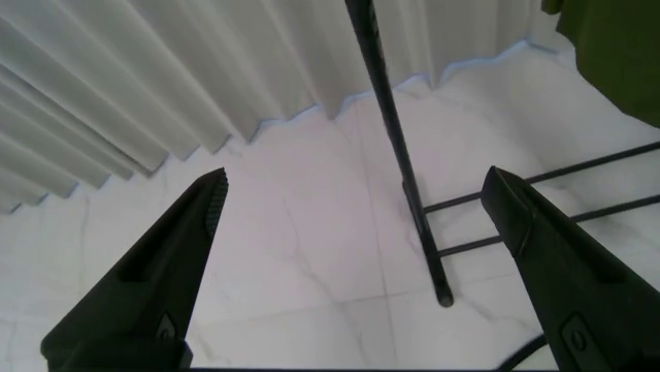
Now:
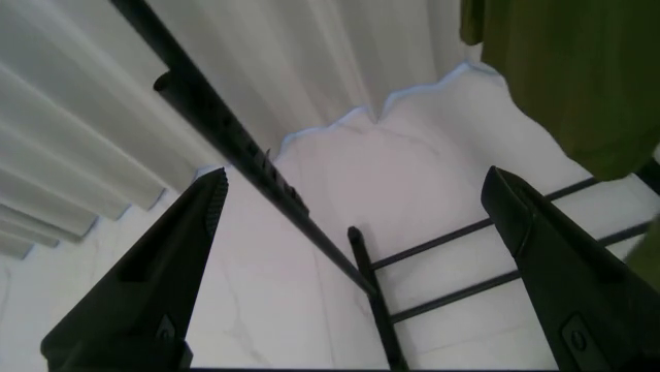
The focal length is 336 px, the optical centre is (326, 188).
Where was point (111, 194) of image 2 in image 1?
[185, 134]
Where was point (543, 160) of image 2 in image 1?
[593, 131]
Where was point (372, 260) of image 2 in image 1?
[424, 205]
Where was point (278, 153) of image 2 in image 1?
[339, 111]
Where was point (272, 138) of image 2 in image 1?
[335, 98]
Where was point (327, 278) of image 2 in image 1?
[381, 218]
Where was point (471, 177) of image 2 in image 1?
[522, 141]
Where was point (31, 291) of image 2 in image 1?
[107, 214]
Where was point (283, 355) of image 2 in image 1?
[338, 278]
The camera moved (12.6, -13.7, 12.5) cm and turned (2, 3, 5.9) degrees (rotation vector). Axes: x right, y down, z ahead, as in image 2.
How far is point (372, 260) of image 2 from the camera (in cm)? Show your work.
Match in image 1: (424, 205)
Lens distortion: small
With the camera's turn undone = (424, 205) rotated by (-2, -3, -5.9) degrees = (407, 207)
Disparity in y = 207 − 260 = -53 px
Pixels from centre = 207 − 188 = 19 px
Depth = (focal length × move down − pixels from centre × move ahead) / disparity = (336 × (-13.7) − 19 × 12.5) / (-53) = (-4603.2 − 237.5) / (-53) = -4840.7 / (-53) = 91.3 cm
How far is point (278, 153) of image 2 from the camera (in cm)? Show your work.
Match in image 1: (339, 111)
Lens distortion: small
With the camera's turn undone = (339, 111) rotated by (-2, -3, -5.9) degrees = (314, 123)
Disparity in x = 314 − 278 = 36 px
Pixels from centre = 314 − 326 = -12 px
Depth = (focal length × move right − pixels from centre × move ahead) / disparity = (336 × 12.6 − (-12) × 12.5) / 36 = (4233.6 − (-150)) / 36 = 4383.6 / 36 = 121.8 cm
